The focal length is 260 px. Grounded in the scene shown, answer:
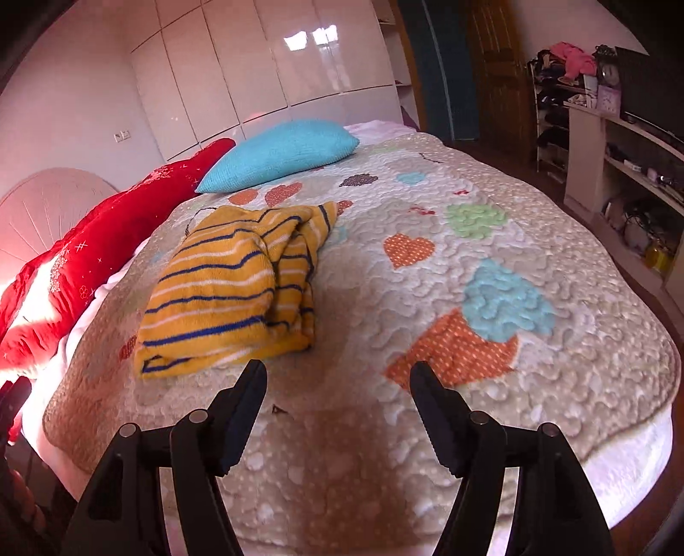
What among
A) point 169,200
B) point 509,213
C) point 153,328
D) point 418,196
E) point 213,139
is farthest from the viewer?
point 213,139

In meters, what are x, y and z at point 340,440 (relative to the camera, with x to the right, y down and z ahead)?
(0.002, 0.093, 0.149)

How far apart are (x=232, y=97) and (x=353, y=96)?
984 mm

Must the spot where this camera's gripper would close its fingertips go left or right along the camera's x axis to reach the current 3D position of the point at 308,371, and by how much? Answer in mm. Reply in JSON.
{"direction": "left", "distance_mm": 24}

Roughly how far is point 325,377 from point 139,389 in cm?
21.9

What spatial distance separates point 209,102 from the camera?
1.561m

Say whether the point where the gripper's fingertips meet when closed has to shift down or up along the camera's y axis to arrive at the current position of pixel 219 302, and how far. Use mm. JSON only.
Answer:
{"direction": "up", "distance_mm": 30}

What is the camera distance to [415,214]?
0.323 m

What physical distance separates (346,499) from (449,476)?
0.062 m

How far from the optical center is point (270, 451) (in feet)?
0.497

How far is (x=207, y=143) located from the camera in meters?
1.830

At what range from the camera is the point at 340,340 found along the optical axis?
211 millimetres

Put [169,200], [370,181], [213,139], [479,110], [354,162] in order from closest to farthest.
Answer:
[370,181] → [354,162] → [169,200] → [213,139] → [479,110]

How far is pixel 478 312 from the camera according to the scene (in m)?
0.189

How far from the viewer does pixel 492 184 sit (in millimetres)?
327

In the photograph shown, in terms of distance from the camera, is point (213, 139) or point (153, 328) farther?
point (213, 139)

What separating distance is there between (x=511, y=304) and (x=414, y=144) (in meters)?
0.575

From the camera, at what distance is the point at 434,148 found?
1.795ft

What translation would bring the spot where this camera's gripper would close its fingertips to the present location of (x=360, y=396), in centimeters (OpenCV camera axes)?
(1.4, 3.3, 4.0)

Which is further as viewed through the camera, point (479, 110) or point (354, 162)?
point (479, 110)

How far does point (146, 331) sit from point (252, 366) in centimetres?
20.4

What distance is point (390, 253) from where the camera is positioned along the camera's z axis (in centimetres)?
27.5

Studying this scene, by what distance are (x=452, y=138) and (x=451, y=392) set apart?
3405mm

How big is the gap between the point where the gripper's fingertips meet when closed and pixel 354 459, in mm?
65

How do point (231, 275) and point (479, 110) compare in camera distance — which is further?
point (479, 110)

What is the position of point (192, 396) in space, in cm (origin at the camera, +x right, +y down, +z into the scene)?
(-13.0, 9.1, 19.7)

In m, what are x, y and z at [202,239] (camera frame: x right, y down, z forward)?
(-0.164, -0.067, 0.283)
